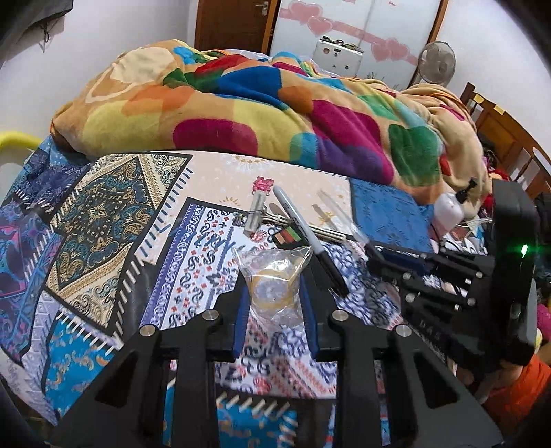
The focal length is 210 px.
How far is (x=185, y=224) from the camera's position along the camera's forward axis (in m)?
0.206

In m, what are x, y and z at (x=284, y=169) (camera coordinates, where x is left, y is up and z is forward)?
(-0.010, 0.070, 0.277)

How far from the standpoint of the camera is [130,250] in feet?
0.576

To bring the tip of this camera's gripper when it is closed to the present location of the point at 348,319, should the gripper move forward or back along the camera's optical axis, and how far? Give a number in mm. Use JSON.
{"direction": "back", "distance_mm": 57}

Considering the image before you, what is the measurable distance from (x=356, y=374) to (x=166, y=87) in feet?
1.593

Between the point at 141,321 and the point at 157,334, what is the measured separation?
0.114 m

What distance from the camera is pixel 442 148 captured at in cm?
39.2

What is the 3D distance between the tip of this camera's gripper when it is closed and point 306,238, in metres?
0.081

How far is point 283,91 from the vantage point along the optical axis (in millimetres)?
338

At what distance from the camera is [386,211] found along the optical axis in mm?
269

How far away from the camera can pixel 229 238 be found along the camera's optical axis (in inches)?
8.09

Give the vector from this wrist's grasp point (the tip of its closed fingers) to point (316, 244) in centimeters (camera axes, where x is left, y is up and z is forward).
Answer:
(-3.9, 1.4, 6.8)

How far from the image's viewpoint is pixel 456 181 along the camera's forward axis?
1.381 feet

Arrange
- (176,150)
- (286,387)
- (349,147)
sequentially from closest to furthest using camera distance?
(286,387)
(176,150)
(349,147)

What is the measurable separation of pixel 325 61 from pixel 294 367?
1.764m

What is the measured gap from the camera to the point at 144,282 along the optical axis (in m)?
0.161

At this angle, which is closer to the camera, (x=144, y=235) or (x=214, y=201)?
(x=144, y=235)

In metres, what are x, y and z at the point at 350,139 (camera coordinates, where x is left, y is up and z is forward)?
(-0.125, 0.141, 0.326)

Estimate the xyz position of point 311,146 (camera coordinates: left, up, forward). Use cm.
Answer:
(-5.7, 12.5, 32.9)

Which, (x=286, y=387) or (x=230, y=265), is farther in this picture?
(x=230, y=265)

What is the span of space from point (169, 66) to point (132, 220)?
42.3 centimetres

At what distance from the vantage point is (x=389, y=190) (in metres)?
0.300

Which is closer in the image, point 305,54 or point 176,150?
point 176,150

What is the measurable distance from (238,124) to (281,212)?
0.173 meters

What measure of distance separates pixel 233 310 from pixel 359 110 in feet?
1.315

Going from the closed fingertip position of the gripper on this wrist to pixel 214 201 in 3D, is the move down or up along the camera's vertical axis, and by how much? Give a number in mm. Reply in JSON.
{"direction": "up", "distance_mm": 58}

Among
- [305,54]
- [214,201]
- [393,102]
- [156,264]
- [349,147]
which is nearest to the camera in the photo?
[156,264]
